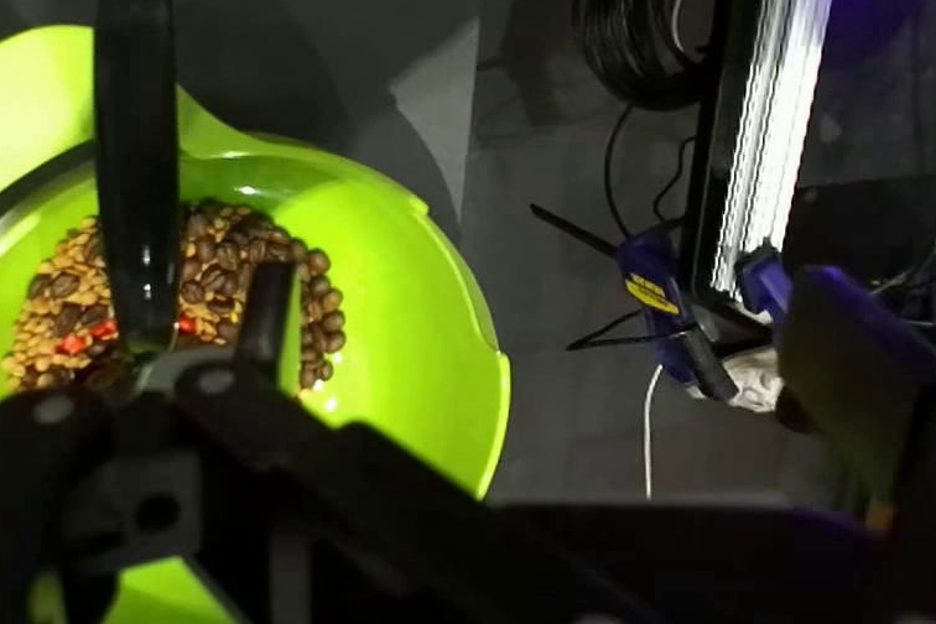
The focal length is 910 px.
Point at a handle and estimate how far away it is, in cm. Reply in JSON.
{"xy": [133, 32], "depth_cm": 20.7}
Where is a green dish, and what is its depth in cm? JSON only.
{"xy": [0, 115], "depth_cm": 23.1}
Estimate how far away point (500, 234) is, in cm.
151.2
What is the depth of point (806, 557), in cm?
8.9
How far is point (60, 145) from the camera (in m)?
0.234
